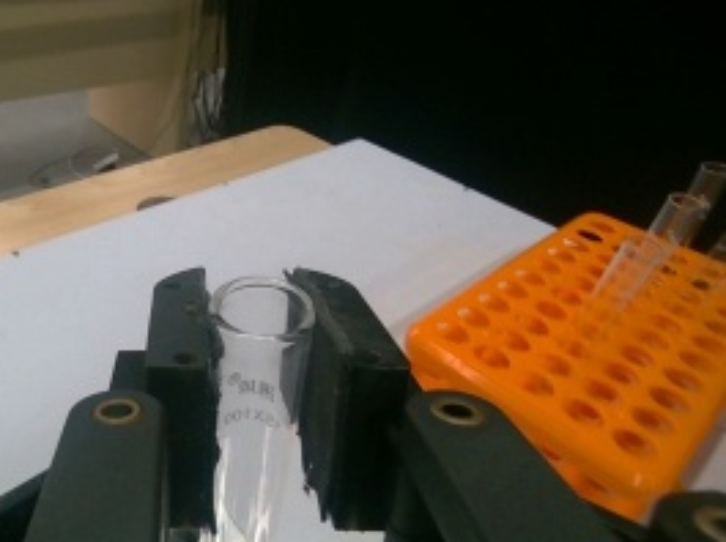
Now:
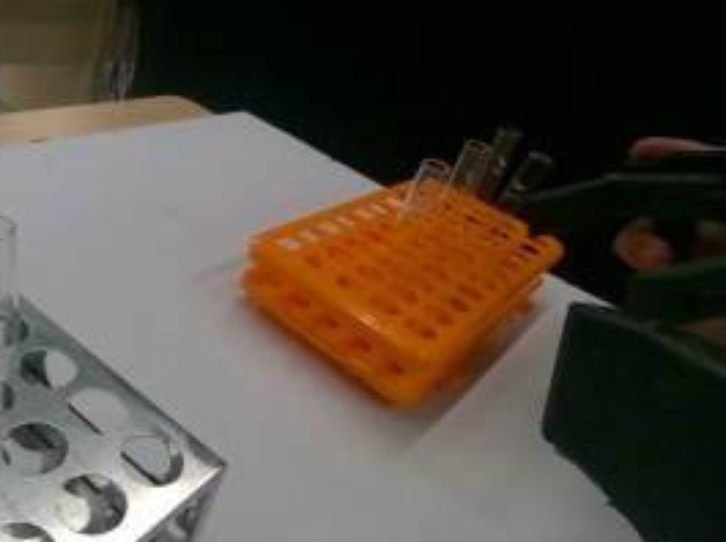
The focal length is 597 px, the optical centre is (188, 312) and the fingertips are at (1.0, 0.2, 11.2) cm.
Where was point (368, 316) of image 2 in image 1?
[567, 432]
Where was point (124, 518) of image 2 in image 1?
out of view
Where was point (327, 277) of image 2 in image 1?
[509, 381]
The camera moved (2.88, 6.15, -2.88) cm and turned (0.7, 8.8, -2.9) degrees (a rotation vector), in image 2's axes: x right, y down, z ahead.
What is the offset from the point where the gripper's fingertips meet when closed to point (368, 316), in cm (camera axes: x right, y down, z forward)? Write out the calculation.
Same point in image 1: (567, 432)
Lens distortion: small
Corrected for the turn = (567, 432) rotated by (-0.7, -8.8, 2.9) degrees = (444, 445)
Parallax in y = 445 - 316 = 129 px
Pixels from centre = 445 - 312 = 133 px
Depth = (focal length * move down - pixels from centre * move ahead) / parallax = (597 * 6.15 - 133 * (-2.88)) / 129 = (3671.55 - (-383.04)) / 129 = 4054.59 / 129 = 31.4 cm
Right of the camera = (x - centre x) * depth / focal length = (368 - 188) * 31.4 / 597 = 9.5 cm
Down from the camera = (y - centre y) * depth / focal length = (316 - 312) * 31.4 / 597 = 0.2 cm
Offset = (right, down, depth) - fingertips = (9.5, 0.2, 31.4) - (1.0, 0.2, 11.2) = (8.5, 0.0, 20.2) cm
Would closing now pinch that exact spot? no
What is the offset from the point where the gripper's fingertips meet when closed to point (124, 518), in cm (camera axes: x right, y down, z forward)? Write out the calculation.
Same point in image 1: out of view, so can't triangulate
Depth by eye ≈ 15.7 cm
Right of the camera = (x - centre x) * depth / focal length = (124 - 188) * 15.7 / 597 = -1.7 cm
Down from the camera = (y - centre y) * depth / focal length = (518 - 312) * 15.7 / 597 = 5.4 cm
Offset = (right, down, depth) - fingertips = (-1.7, 5.4, 15.7) - (1.0, 0.2, 11.2) = (-2.7, 5.2, 4.5) cm
Would closing now pinch that exact spot? no
